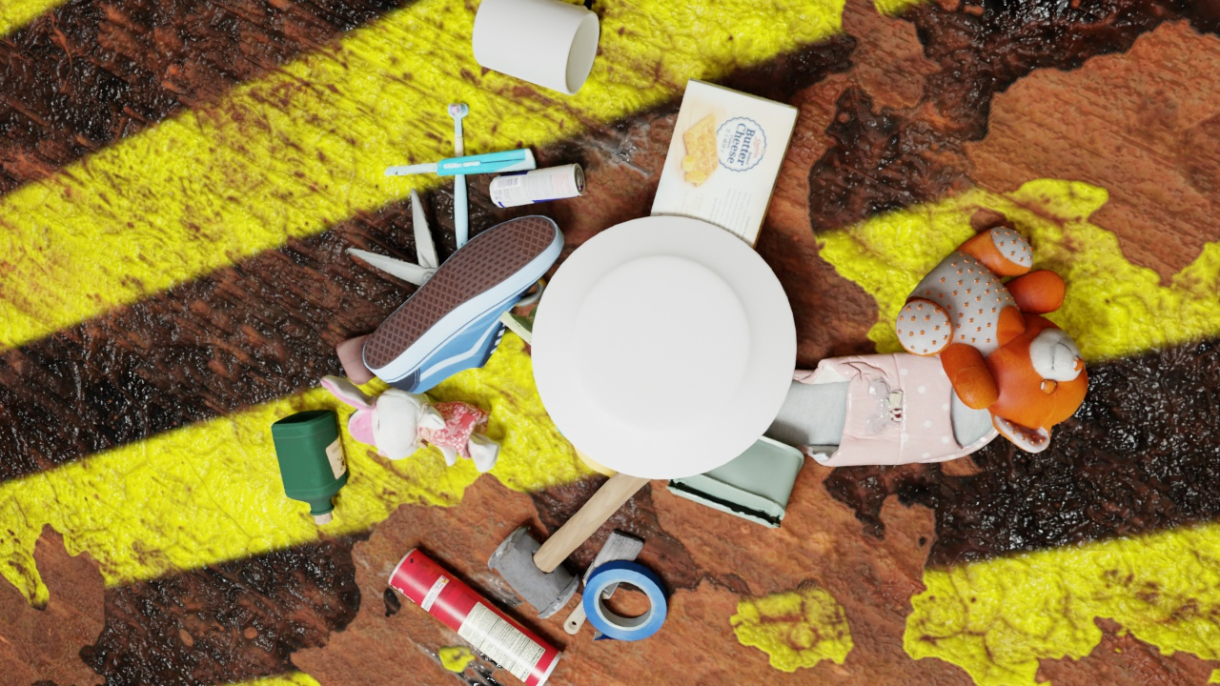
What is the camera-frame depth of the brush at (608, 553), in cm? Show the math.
Edge pixels: (630, 534), (567, 633)
True span across the view: about 13.2 cm
Span in pixels = sqrt((630 - 567)^2 + (633 - 534)^2) = 117 px
Focal length: about 870 px
Depth = focal length * true span / span in pixels = 870 * 13.2 / 117 = 98.2 cm
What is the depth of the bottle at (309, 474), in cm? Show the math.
Edge pixels: (302, 411), (326, 523)
True span across the view: about 13.6 cm
Span in pixels = sqrt((326 - 302)^2 + (523 - 411)^2) = 115 px
Depth = focal length * true span / span in pixels = 870 * 13.6 / 115 = 102.9 cm
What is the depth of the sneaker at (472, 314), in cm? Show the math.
Edge pixels: (389, 385), (555, 222)
True span across the view: about 24.1 cm
Span in pixels = sqrt((555 - 389)^2 + (385 - 222)^2) = 233 px
Depth = focal length * true span / span in pixels = 870 * 24.1 / 233 = 90.0 cm
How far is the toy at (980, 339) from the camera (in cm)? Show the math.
Edge pixels: (934, 267), (1075, 410)
True span across the view: about 17.4 cm
Span in pixels = sqrt((1075 - 934)^2 + (410 - 267)^2) = 201 px
Depth = focal length * true span / span in pixels = 870 * 17.4 / 201 = 75.3 cm
